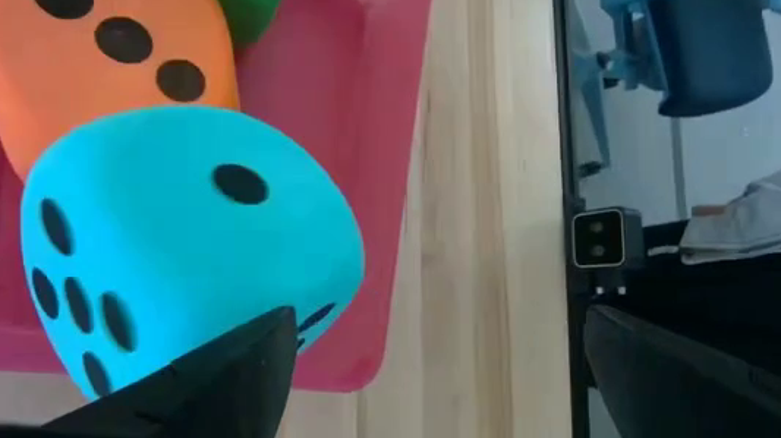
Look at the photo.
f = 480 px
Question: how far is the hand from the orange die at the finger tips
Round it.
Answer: 15 cm

